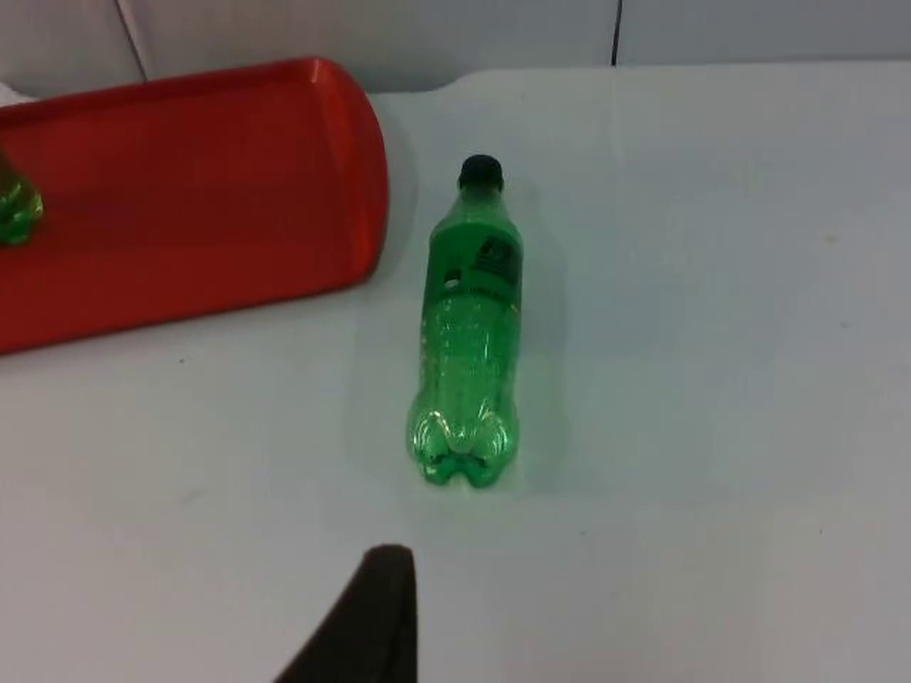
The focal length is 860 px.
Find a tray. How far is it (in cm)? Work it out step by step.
Location: (222, 191)
Opposite edges: (40, 223), (384, 162)
Size in pixels = sqrt((384 - 40)^2 + (223 - 162)^2) = 349 px
True size: about 25.5 cm
Depth = focal length * true size / size in pixels = 860 * 25.5 / 349 = 62.8 cm
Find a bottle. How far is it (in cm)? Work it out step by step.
Location: (463, 423)
Opposite edges: (422, 319), (519, 321)
Size in pixels = sqrt((519 - 422)^2 + (321 - 319)^2) = 97 px
True size: about 5.7 cm
Depth = focal length * true size / size in pixels = 860 * 5.7 / 97 = 50.5 cm
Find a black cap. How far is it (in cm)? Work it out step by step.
Location: (481, 171)
Opposite edges: (462, 171), (501, 173)
Size in pixels = sqrt((501 - 462)^2 + (173 - 171)^2) = 39 px
True size: about 2.7 cm
Depth = focal length * true size / size in pixels = 860 * 2.7 / 39 = 59.5 cm
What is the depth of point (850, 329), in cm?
54.9
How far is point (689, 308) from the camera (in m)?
0.566
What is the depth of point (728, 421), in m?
0.513
